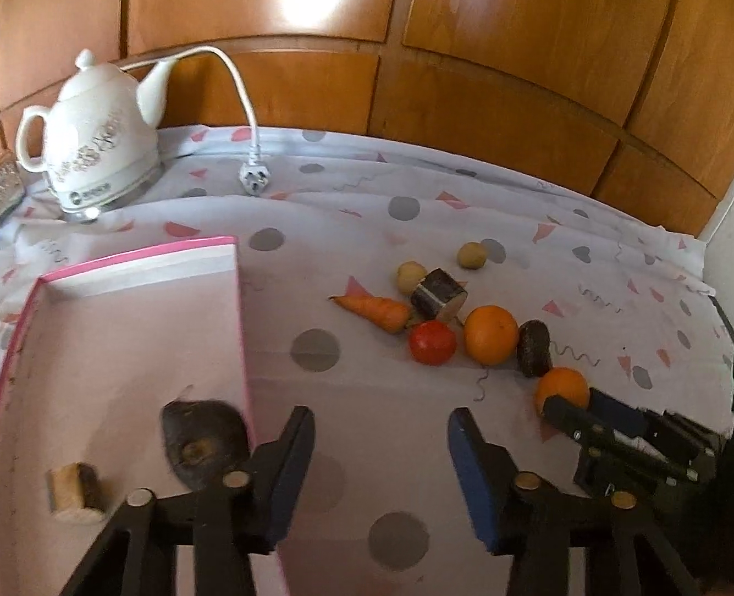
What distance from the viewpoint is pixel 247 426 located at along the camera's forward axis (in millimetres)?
134

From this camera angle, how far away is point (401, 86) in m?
0.374

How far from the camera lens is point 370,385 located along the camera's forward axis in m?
0.193

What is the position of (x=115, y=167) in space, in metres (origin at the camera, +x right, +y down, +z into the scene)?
(-0.268, -0.145, 0.266)

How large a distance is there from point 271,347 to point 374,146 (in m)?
0.315

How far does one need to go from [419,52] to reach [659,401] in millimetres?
474

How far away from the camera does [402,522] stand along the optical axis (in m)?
0.139

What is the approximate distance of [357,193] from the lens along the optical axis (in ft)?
1.147

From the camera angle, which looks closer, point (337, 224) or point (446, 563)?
point (446, 563)

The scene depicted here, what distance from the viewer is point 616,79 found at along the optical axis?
31.6 cm

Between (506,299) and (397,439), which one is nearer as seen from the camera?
(397,439)

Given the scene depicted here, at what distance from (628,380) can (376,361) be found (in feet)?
0.773

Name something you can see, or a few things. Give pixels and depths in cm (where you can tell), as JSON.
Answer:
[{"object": "white kettle", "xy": [94, 134]}, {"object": "dark root", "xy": [201, 437], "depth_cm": 12.7}, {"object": "pink box", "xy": [107, 337], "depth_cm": 18.1}, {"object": "table", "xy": [630, 294], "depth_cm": 32.8}, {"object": "carrot", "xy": [374, 311], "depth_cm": 22.3}]

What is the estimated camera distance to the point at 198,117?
1.252 ft

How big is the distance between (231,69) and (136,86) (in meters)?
0.116

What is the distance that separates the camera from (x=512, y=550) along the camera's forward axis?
0.054m

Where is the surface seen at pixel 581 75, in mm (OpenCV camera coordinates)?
(293, -323, 326)

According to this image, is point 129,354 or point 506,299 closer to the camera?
point 129,354
